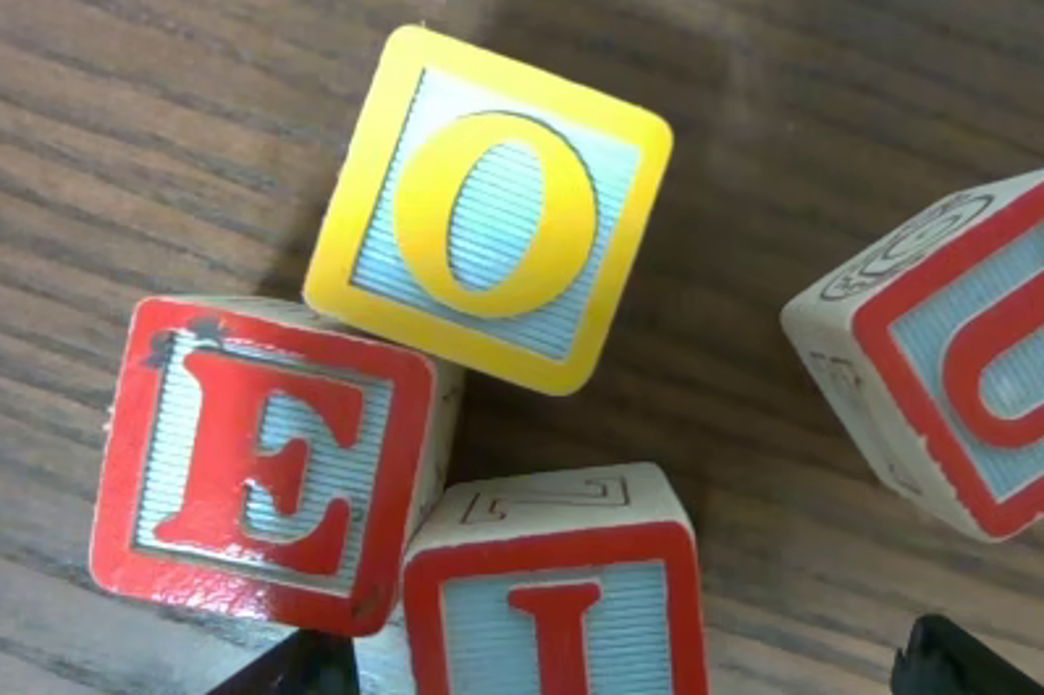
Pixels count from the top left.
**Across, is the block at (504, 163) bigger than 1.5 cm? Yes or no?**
Yes.

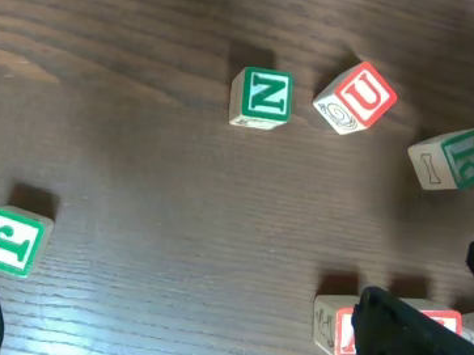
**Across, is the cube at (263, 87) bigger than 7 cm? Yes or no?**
No.

